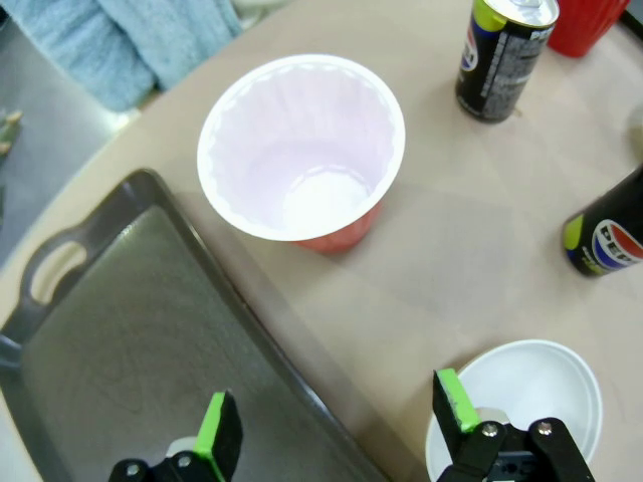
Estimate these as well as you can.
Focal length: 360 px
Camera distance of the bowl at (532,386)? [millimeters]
191 millimeters

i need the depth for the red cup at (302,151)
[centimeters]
23.9 centimeters

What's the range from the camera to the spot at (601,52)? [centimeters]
26.2 centimeters

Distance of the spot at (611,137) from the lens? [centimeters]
24.5 centimeters

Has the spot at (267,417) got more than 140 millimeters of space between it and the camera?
Yep

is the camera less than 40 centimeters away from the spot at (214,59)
Yep

